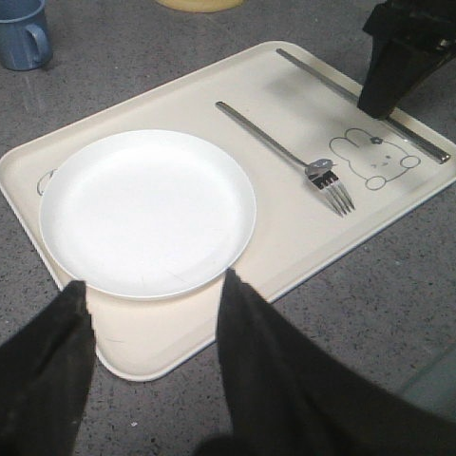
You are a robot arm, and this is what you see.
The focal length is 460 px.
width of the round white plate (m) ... 0.181
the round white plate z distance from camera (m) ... 0.412
